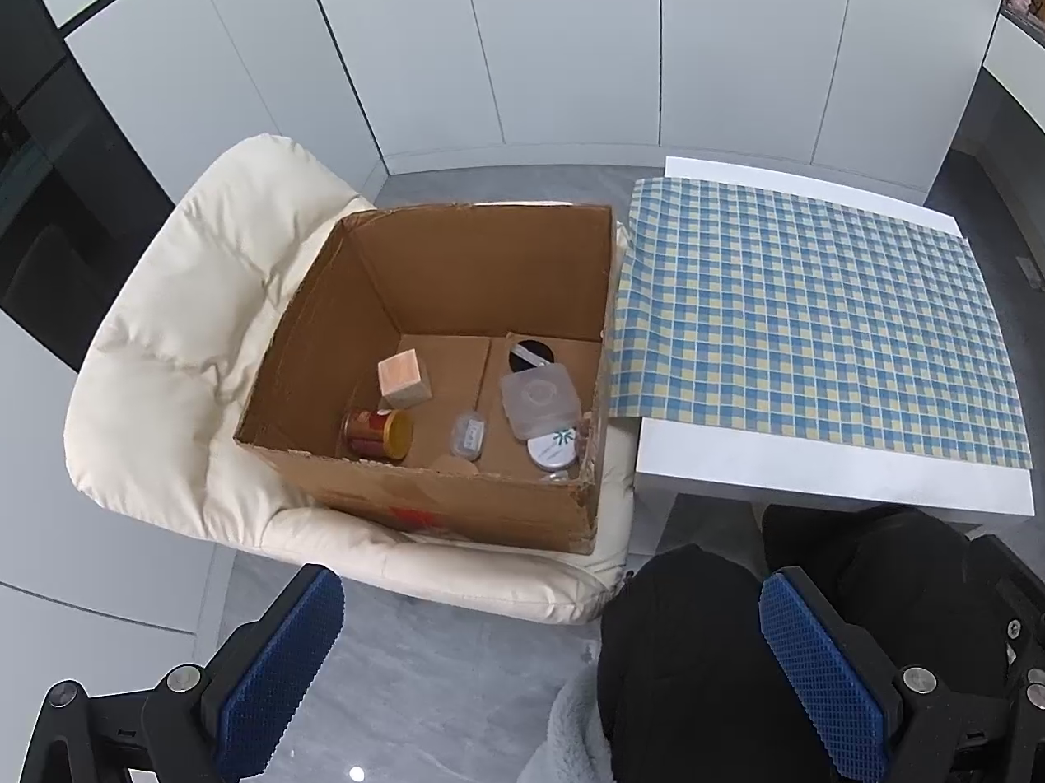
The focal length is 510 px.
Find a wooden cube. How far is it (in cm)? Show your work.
Pixel: (403, 375)
Endpoints: (391, 356), (410, 407)
Span in pixels = √((410 - 391)² + (407 - 356)²) = 54 px
Real span ≈ 6.7 cm
Depth = focal length × real span / span in pixels = 510 × 6.7 / 54 = 63.3 cm
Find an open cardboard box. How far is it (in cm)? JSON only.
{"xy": [464, 257], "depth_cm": 52.3}
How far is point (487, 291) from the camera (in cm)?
57.0
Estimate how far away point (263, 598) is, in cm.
94.8
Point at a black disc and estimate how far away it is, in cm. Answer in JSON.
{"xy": [529, 356], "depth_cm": 59.5}
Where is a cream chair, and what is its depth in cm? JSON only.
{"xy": [174, 373], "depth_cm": 42.9}
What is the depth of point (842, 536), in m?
0.501
